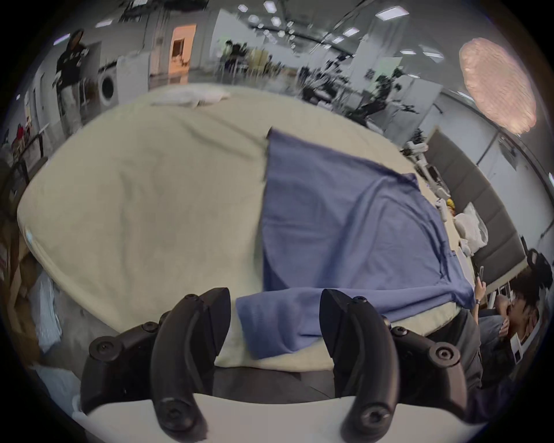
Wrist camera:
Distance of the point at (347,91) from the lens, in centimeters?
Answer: Roughly 282.8cm from the viewpoint.
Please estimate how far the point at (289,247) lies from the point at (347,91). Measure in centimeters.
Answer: approx 440.1cm
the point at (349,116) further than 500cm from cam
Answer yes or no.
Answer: no
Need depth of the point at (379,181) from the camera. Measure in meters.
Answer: Somewhere near 0.370m.
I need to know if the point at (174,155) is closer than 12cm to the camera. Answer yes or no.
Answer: no
